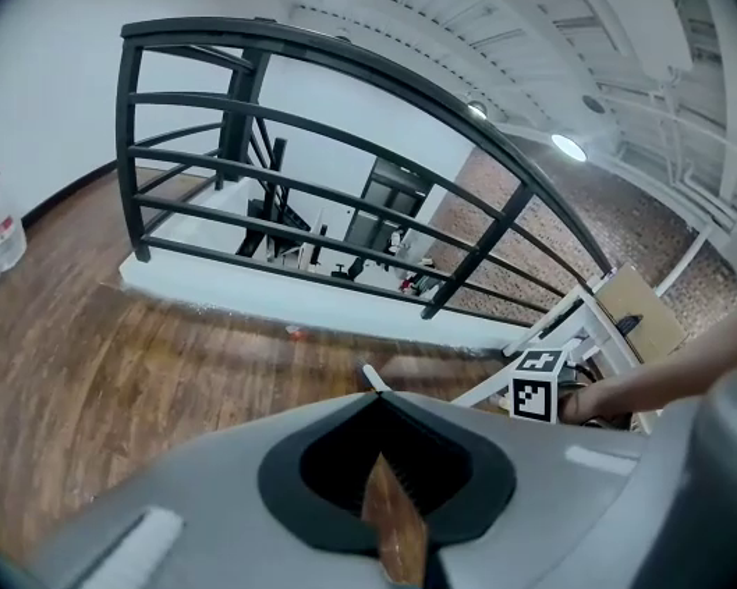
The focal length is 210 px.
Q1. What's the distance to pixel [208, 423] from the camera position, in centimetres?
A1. 51.2 centimetres

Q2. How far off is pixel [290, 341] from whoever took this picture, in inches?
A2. 33.5 inches

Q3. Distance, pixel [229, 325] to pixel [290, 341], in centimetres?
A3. 26.6 centimetres

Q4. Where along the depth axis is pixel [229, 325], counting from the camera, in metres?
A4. 0.777 metres

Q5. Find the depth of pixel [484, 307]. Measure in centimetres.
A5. 387.2 centimetres

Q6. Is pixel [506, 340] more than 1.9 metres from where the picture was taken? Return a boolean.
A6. false

